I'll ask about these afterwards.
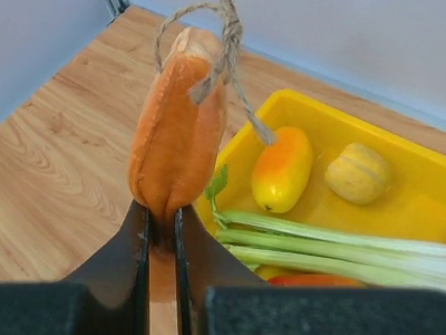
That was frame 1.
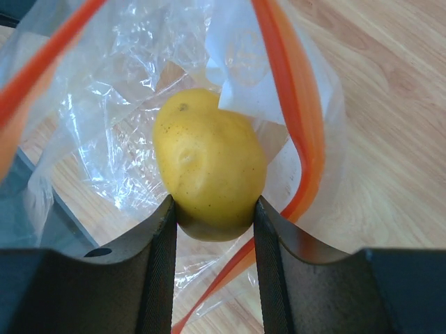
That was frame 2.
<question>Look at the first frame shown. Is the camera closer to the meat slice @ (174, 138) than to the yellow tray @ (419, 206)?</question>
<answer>yes</answer>
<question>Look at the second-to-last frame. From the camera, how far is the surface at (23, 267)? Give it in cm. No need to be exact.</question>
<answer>54 cm</answer>
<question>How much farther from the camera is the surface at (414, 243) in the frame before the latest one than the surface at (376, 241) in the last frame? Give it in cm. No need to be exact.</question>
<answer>25 cm</answer>
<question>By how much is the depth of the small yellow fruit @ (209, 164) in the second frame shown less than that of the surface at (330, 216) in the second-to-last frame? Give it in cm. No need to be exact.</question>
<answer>38 cm</answer>
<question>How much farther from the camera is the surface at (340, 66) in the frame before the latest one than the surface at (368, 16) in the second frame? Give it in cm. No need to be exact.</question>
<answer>41 cm</answer>
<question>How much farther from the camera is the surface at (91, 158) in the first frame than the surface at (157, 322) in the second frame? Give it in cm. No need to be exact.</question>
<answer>54 cm</answer>
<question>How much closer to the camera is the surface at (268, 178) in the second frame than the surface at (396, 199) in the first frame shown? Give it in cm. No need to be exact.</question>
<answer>29 cm</answer>
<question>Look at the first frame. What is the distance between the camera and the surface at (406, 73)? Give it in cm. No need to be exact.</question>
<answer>54 cm</answer>
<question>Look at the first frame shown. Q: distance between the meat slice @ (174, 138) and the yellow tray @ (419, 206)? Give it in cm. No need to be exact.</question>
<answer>44 cm</answer>
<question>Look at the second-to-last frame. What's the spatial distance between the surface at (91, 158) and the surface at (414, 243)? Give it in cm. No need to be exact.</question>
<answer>42 cm</answer>
